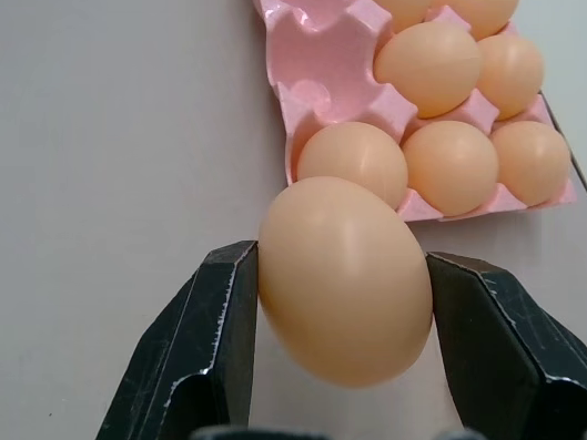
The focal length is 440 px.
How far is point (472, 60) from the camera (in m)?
0.18
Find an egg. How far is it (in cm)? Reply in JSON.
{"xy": [345, 280], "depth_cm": 8.9}
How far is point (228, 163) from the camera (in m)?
0.17
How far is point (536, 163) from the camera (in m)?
0.19
